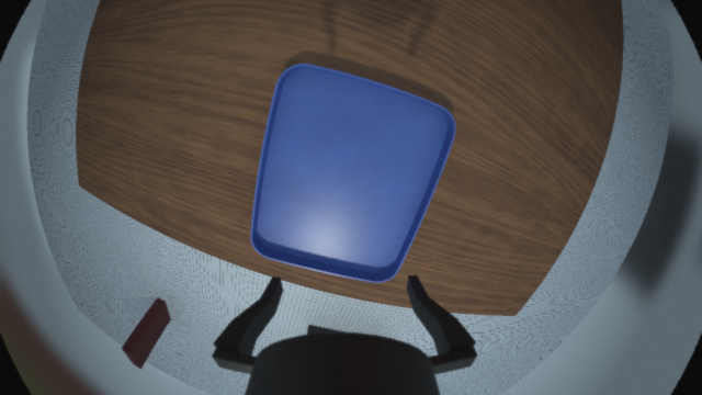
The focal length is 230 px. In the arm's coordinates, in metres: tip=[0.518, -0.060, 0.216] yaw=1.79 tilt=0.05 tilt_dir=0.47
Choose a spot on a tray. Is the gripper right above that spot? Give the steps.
Tray: pixel (346, 172)
Spot straight below the gripper: (344, 184)
Gap right in the image ≈ 0.002 m
Gap up in the image ≈ 0.018 m
Image right, in the arm's axes = (cos(yaw), sin(yaw)) = (cos(1.79), sin(1.79)) = (-0.217, 0.976)
Image up, in the arm's axes = (-sin(yaw), cos(yaw)) = (-0.976, -0.217)
Move = gap right · image right + gap up · image up = 0.002 · (-0.217, 0.976) + 0.018 · (-0.976, -0.217) = (-0.018, -0.002) m
Target = tip + move = (0.518, -0.060) + (-0.018, -0.002) = (0.500, -0.062) m
Distance to move = √((-0.018)² + (-0.002)²) = 0.018 m
Lined up (within 0.02 m)? 0.018 < 0.02, so yes
